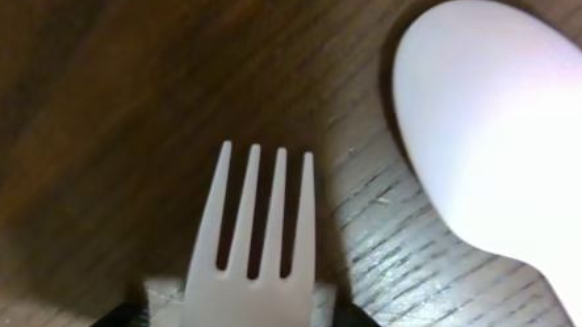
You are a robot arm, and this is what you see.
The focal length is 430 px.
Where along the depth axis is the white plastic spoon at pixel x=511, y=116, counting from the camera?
7.7 centimetres
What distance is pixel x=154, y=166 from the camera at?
8.0 centimetres
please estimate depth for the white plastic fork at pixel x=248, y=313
7.9 centimetres
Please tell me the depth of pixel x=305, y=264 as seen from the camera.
8.3 centimetres
